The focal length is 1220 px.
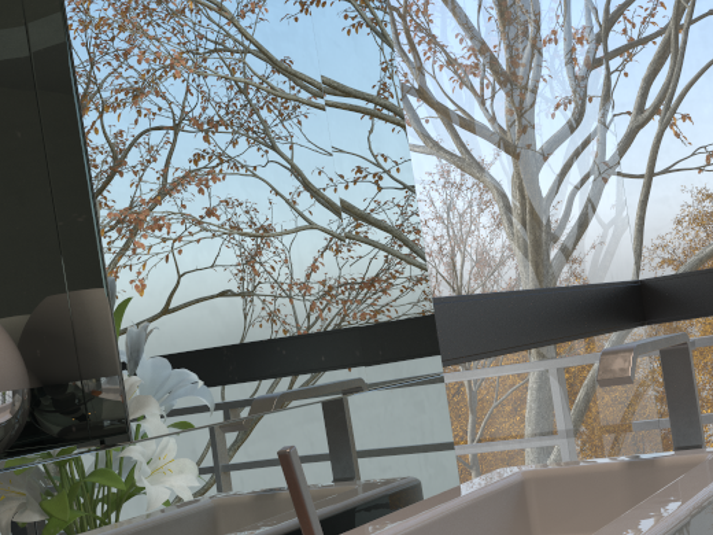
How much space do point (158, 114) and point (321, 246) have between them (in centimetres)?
27

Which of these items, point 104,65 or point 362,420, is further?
point 362,420

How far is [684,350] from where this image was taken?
5.05ft

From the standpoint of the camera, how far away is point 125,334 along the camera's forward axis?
102 cm

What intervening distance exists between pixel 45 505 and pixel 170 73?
0.41 meters

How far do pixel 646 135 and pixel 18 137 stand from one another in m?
4.13

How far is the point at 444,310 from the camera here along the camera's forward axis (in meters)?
1.63

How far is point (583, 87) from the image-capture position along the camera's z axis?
1429 centimetres

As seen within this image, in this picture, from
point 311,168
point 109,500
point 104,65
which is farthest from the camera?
point 311,168

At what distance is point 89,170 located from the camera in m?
1.02

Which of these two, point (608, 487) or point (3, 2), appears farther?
point (608, 487)

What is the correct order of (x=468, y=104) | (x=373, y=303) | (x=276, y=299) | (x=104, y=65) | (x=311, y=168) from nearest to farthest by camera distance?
(x=104, y=65)
(x=276, y=299)
(x=311, y=168)
(x=373, y=303)
(x=468, y=104)

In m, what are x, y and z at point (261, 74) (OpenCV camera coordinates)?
(-0.10, -0.19, 1.26)

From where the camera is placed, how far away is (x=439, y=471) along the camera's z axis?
1.49m

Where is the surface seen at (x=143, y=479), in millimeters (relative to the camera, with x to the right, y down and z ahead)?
(-180, 179, 1031)

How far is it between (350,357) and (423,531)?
0.73 feet

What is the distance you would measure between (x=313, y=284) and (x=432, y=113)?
2585 millimetres

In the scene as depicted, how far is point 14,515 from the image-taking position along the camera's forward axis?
2.97 feet

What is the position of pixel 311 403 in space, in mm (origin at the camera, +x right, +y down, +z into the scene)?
(-46, 143, 1272)

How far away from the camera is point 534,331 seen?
189 centimetres

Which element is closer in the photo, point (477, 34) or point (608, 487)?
point (608, 487)

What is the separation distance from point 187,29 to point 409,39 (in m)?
9.97

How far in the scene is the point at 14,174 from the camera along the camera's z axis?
1.06m
